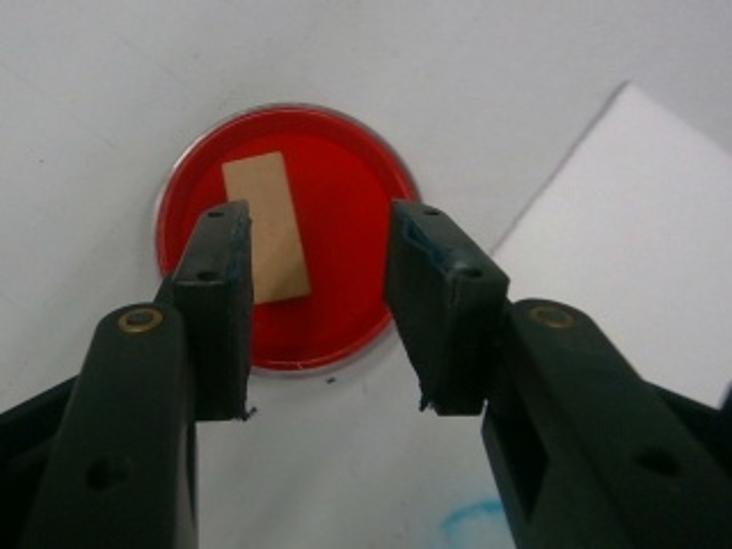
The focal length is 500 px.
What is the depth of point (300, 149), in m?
0.14
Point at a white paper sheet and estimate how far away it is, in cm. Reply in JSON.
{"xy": [653, 250], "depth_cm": 15.3}
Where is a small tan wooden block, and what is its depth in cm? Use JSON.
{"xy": [266, 225], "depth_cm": 13.2}
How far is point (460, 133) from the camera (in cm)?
15.7
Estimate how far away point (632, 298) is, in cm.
15.2
